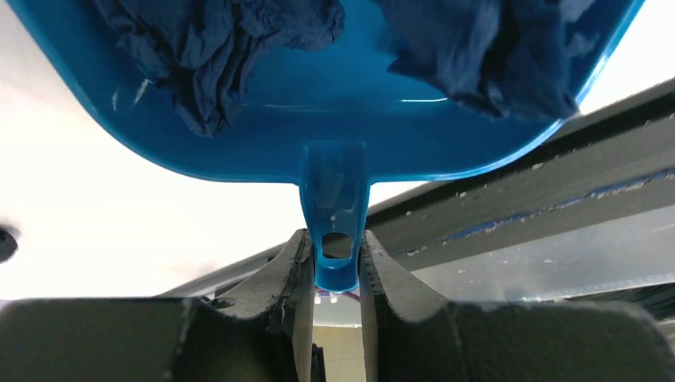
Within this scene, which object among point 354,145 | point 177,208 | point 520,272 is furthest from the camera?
point 520,272

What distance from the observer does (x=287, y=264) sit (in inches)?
3.94

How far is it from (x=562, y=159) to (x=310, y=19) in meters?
0.164

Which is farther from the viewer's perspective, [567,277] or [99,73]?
[567,277]

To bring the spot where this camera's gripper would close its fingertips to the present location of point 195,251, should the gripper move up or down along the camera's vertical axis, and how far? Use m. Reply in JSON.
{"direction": "down", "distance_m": 0.027}

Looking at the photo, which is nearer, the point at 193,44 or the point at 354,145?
the point at 193,44

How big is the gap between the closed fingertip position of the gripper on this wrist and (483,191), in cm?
10.9

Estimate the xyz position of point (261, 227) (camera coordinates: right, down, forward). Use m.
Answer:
(-0.060, 0.022, 0.236)

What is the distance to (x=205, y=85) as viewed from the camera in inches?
3.16

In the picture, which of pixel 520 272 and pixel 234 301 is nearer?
pixel 234 301

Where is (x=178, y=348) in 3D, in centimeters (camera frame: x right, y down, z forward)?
(-1.6, 1.5, 3.2)

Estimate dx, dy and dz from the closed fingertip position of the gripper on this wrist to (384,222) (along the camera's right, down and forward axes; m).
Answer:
(0.028, 0.001, 0.100)

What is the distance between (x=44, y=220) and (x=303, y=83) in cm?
20.6

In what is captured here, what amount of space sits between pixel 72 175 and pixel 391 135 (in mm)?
156

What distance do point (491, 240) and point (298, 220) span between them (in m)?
0.169

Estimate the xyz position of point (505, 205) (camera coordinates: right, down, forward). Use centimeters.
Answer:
(10.5, 0.7, 23.1)

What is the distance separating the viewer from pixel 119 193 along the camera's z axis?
182 mm

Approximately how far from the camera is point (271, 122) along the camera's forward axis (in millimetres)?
110

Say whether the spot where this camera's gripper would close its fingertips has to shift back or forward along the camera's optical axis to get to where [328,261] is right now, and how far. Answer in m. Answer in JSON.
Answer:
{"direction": "back", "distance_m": 0.022}

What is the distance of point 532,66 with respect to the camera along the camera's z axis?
0.083 metres

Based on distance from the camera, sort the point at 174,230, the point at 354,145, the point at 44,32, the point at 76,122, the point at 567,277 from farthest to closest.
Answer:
the point at 567,277, the point at 174,230, the point at 76,122, the point at 354,145, the point at 44,32

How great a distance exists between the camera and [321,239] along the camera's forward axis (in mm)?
123

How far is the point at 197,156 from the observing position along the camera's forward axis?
0.318ft

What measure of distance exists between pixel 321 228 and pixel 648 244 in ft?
1.228

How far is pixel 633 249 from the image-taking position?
0.351 metres

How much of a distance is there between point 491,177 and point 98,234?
10.21 inches

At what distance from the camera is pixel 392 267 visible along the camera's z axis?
9.9 centimetres
